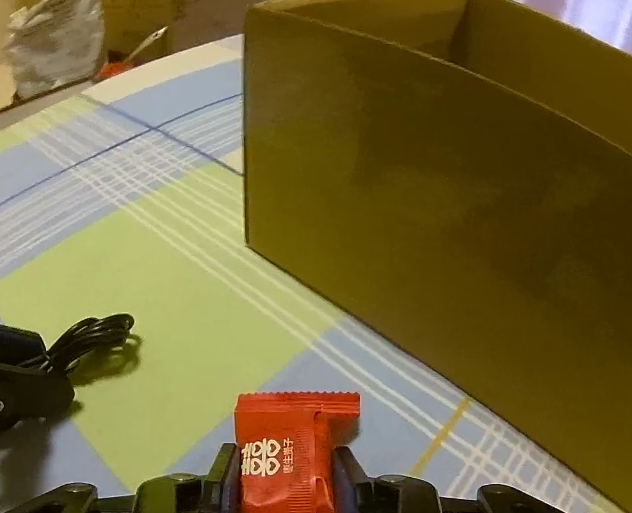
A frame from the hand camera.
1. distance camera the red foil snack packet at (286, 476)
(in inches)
Roughly 4.8 inches
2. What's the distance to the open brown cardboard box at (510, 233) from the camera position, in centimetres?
Roughly 14.2 centimetres
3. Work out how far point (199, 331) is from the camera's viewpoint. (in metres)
Roughly 0.202 metres
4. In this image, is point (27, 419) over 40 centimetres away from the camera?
No
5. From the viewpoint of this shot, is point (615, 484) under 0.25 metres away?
Yes
